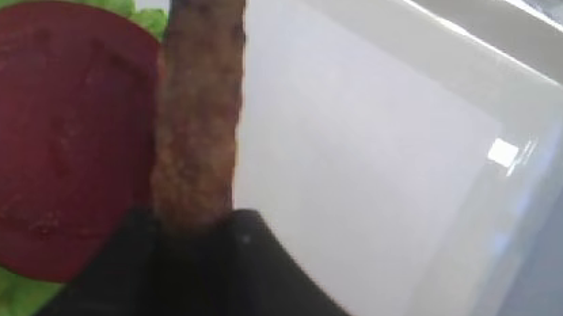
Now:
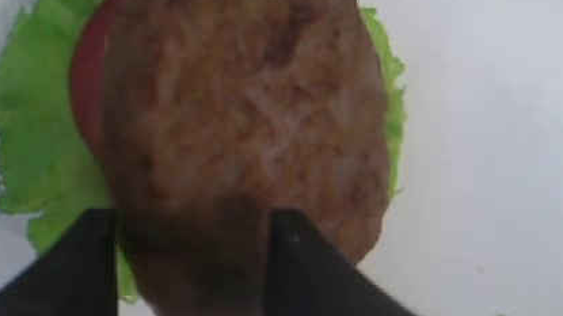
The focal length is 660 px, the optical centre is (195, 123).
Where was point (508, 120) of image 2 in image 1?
[322, 165]
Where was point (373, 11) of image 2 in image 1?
hidden
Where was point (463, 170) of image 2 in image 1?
[286, 210]
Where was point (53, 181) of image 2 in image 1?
out of view
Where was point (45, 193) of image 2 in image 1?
out of view
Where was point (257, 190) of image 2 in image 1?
moved
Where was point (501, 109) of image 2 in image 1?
[316, 156]
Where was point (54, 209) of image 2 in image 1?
out of view
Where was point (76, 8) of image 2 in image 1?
out of view
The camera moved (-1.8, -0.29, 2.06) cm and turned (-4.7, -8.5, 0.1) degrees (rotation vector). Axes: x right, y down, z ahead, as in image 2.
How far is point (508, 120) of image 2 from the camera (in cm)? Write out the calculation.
In image 1: (322, 165)
Lens distortion: small
Corrected for the turn = (322, 165) rotated by (4.7, 8.5, -0.1) degrees = (427, 111)
Disparity in x = 427 - 508 = -81 px
Pixels from centre = 427 - 195 = 232 px
Depth = (focal length · move right - pixels from centre · move ahead) / disparity = (660 · (-1.8) - 232 · 2.06) / (-81) = (-1188 - 477.92) / (-81) = -1665.92 / (-81) = 20.6 cm
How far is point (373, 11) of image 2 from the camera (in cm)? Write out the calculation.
In image 1: hidden, so can't triangulate
Depth ≈ 19.3 cm
